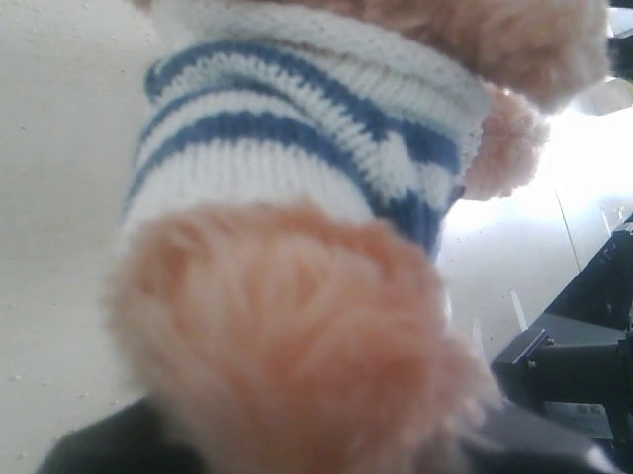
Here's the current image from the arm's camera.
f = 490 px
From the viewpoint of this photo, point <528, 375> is 534 millimeters away.
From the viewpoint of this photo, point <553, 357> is 525 millimeters away.
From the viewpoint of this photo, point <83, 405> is 240 millimeters away.
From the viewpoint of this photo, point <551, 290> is 731 millimeters away.
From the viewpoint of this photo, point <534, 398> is 531 millimeters away.
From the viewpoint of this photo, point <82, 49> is 287 millimeters away.
